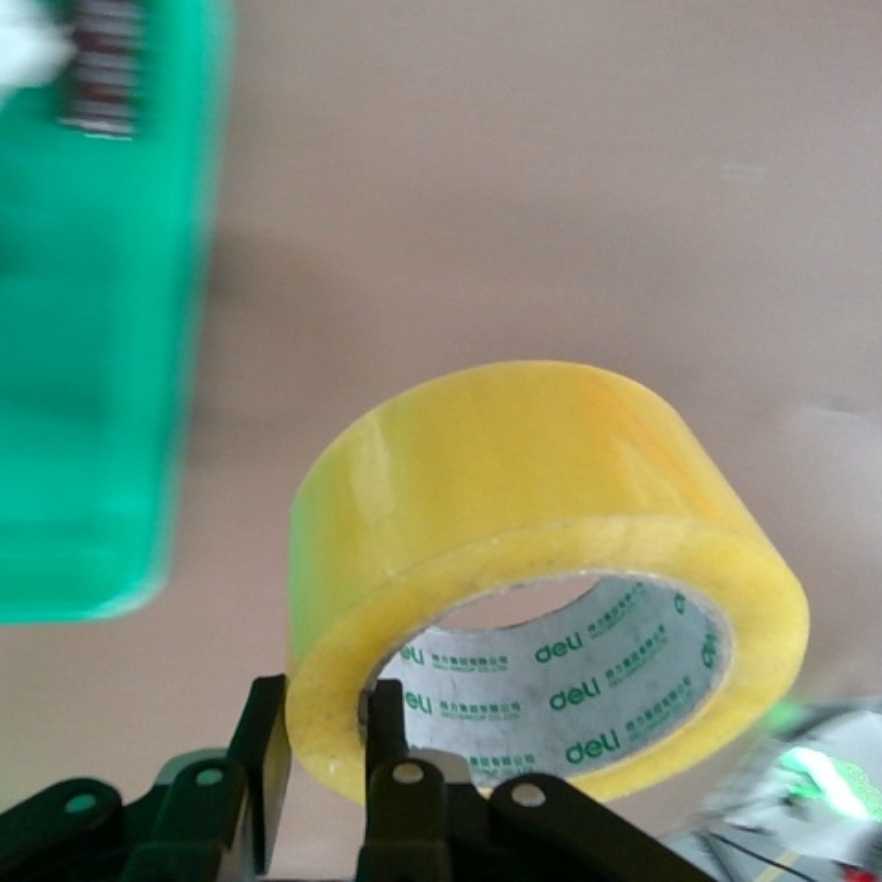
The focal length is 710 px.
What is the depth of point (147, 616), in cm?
44.8
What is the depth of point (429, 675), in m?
0.202
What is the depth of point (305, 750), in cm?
15.0
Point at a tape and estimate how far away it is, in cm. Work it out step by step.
Location: (500, 486)
Endpoints: (292, 582), (797, 578)
Apparent size = √((797 - 292)² + (582 - 578)²) = 505 px
Real size ≈ 9.7 cm
Distance = focal length · real size / apparent size = 710 · 9.7 / 505 = 13.6 cm
